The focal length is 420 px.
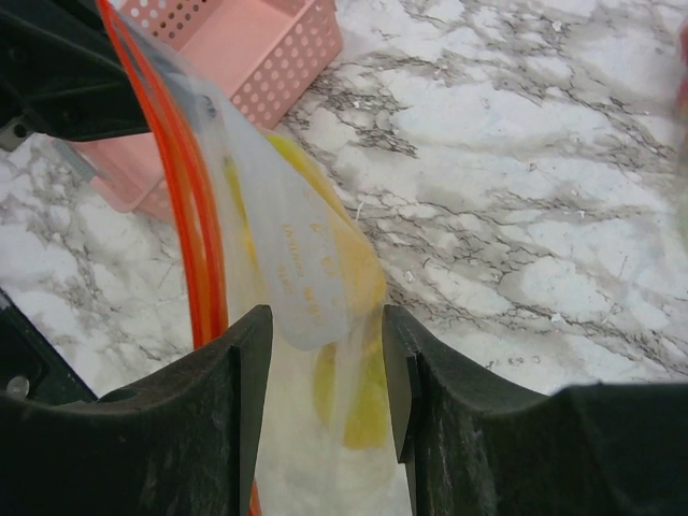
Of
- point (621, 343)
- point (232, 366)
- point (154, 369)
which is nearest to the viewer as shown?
point (232, 366)

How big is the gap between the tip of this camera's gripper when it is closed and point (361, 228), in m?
0.254

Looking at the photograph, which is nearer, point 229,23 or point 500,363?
point 500,363

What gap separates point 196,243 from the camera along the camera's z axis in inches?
5.24

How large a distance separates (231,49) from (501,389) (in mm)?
535

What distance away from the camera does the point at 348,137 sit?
0.430 m

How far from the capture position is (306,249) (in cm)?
18.9

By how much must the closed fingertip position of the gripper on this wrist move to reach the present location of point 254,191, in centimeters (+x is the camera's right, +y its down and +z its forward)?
(-3.1, -4.6, 2.6)

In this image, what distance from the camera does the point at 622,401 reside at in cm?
3.4

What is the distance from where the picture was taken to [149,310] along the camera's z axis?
436 mm

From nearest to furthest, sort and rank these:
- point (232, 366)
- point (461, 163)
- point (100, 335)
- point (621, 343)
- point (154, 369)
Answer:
point (232, 366) < point (621, 343) < point (461, 163) < point (154, 369) < point (100, 335)

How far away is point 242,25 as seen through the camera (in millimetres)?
510

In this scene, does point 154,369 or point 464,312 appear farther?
point 154,369

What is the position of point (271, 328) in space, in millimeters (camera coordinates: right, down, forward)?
(-25, 23, 141)

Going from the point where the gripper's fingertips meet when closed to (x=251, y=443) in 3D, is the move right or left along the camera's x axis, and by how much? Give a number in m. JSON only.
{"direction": "left", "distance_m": 0.018}

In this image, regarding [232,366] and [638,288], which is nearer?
[232,366]

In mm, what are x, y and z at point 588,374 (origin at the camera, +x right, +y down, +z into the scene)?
(184, 87, 317)

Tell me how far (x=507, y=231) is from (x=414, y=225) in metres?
0.081

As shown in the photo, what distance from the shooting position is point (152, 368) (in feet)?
1.370

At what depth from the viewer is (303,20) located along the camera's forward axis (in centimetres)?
38.8

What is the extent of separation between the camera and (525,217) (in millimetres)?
361

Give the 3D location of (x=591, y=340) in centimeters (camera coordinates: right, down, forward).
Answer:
(18.9, 6.2, 32.3)

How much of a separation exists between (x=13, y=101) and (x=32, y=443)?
21.4 centimetres

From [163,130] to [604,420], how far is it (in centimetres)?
14.8

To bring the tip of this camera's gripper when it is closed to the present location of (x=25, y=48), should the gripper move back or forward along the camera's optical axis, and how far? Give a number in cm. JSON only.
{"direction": "forward", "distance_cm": 2.3}

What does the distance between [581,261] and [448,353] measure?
294 millimetres

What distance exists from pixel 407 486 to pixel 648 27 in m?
0.463
